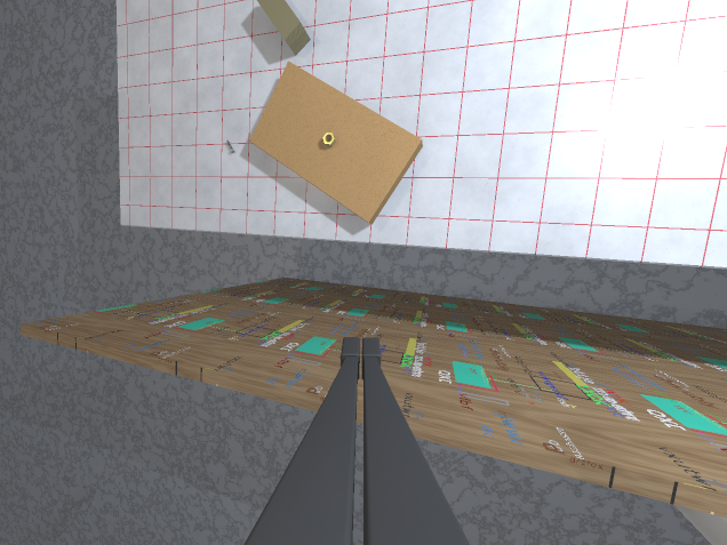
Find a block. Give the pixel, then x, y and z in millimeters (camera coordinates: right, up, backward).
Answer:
(285, 22), at (-116, 370, -377)

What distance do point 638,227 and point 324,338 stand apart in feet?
1.535

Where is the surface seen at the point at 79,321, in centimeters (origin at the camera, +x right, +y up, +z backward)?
(-50.8, -8.7, -45.9)

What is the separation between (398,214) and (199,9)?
1.676 ft

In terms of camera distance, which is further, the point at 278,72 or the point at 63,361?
the point at 63,361

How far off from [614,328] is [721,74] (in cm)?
62.7

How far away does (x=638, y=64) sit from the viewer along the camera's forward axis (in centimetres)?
30.1

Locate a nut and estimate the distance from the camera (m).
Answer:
[326,138], 0.377 m

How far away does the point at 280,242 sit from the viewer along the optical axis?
118.8 cm

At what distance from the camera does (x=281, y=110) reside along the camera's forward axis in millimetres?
397

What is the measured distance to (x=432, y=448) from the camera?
107.7 centimetres

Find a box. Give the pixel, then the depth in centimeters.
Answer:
[354, 153], 37.2 centimeters

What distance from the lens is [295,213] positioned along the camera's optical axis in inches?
17.03

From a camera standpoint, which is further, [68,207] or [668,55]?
[68,207]

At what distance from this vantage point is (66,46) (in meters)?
1.446

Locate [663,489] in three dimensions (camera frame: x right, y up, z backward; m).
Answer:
(0.248, -0.179, -0.213)

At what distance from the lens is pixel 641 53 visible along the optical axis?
29.9 cm

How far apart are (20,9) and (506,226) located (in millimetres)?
2950

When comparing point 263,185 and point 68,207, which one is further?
point 68,207

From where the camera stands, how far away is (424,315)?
0.682 m
